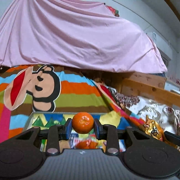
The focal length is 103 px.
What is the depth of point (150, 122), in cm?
16.2
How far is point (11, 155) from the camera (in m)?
0.045
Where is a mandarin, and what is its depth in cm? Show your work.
Pixel: (82, 122)
Edge pixels: (82, 112), (82, 134)
Apparent size = 134 - 112 = 22 px
Physical size: about 3.2 cm
Distance = focal length * physical size / apparent size = 103 * 3.2 / 22 = 15.0 cm
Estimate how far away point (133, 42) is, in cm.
65.8
